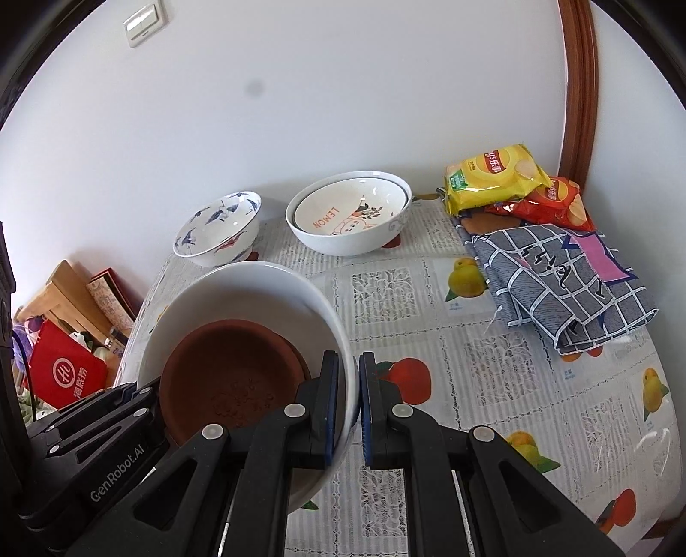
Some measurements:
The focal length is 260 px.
Depth reading at the surface at <390, 322>?

0.31 meters

Find the depth of the surface at <323, 103>.

0.37 meters

Which is at less depth: the surface at <516, 191> or the surface at <551, 166>?

The surface at <516, 191>

Range to the surface at <493, 409>?

0.22 meters

At what distance from the camera does the surface at <123, 296> appear?

0.62 meters

How far does the surface at <528, 409> lie from the point of view of this shot?

0.21 meters

How far is the surface at <493, 409> located from the surface at <123, 296>?

0.96 meters

